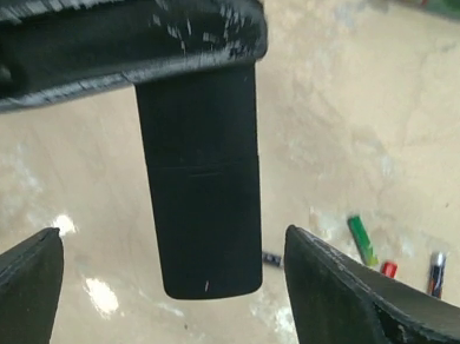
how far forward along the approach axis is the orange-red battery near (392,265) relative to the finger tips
0.106 m
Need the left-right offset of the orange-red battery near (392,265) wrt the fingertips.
0.176 m right
